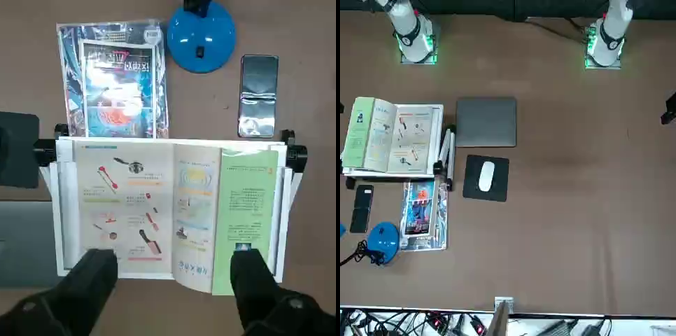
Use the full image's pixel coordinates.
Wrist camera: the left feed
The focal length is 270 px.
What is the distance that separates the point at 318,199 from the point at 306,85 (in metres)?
0.247

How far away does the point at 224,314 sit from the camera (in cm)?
63.7

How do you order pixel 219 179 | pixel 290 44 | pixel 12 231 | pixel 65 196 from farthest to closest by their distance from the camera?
1. pixel 12 231
2. pixel 290 44
3. pixel 65 196
4. pixel 219 179

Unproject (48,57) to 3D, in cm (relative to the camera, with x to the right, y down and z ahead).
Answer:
(-24.6, -23.0, 58.3)

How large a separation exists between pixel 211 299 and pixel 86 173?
0.419 meters

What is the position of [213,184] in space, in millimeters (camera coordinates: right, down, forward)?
(71, 26, 418)

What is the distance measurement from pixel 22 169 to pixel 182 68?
41.5 cm

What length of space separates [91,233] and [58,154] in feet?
0.497

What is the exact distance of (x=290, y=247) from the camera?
0.595m

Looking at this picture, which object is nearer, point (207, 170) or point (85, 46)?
point (207, 170)

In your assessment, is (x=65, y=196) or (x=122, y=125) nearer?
(x=65, y=196)

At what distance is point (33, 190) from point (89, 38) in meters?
0.353

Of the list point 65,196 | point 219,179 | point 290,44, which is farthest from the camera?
point 290,44

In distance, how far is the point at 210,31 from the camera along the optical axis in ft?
1.757

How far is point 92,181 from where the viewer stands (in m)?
0.481

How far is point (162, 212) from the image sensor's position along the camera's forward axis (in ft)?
1.570

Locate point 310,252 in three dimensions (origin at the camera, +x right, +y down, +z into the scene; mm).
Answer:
(329, 195, 592)

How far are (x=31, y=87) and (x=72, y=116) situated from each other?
0.106 m

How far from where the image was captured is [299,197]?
57.5 centimetres

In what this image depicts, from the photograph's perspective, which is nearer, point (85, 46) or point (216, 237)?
point (216, 237)

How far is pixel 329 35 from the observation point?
1.707ft

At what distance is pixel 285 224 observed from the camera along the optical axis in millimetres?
463

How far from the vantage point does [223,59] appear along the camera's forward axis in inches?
21.29
